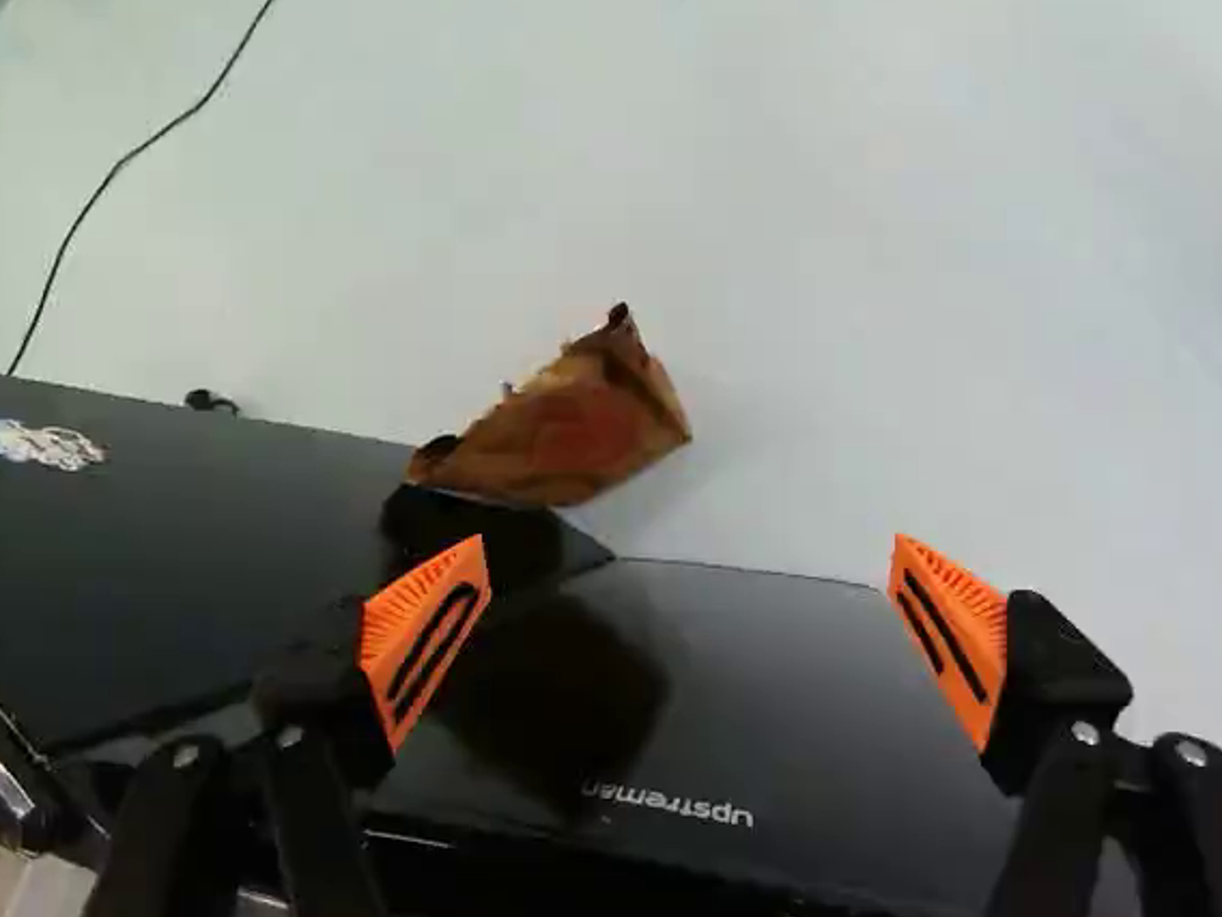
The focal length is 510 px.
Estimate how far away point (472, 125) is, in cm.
116.6
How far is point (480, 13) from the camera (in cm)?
119.7
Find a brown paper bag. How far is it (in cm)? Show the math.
Position in the image: (599, 414)
Opposite edges: (483, 496), (661, 367)
Size in the image = sqrt((661 - 483)^2 + (496 - 367)^2) = 220 px
True size: about 35.2 cm
Distance = focal length * true size / size in the image = 510 * 35.2 / 220 = 81.6 cm
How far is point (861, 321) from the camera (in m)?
0.970
